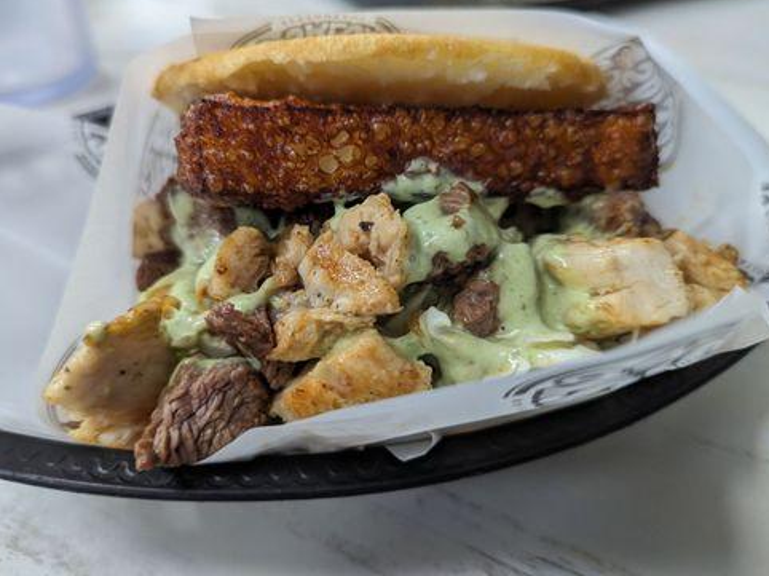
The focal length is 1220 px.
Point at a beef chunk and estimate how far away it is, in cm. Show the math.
Position in the image: (201, 414)
Edges: (136, 458), (259, 375)
Size in the image = sqrt((259 - 136)^2 + (458 - 375)^2) = 148 px
True size ≈ 3.5 cm
Distance = focal length * true size / size in the image = 1220 * 3.5 / 148 = 28.9 cm
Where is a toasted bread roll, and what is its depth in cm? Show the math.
Position in the image: (390, 72)
Edges: (163, 72), (603, 78)
Size in the image = sqrt((603 - 163)^2 + (78 - 72)^2) = 440 px
True size ≈ 11.1 cm
Distance = focal length * true size / size in the image = 1220 * 11.1 / 440 = 30.8 cm
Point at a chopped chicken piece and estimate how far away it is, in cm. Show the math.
Position in the image: (351, 378)
Edges: (273, 402), (418, 361)
Size in the image = sqrt((418 - 273)^2 + (402 - 361)^2) = 151 px
True size ≈ 3.5 cm
Distance = focal length * true size / size in the image = 1220 * 3.5 / 151 = 28.3 cm
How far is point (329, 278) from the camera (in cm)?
29.6
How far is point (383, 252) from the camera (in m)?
0.295
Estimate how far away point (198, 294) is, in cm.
31.2
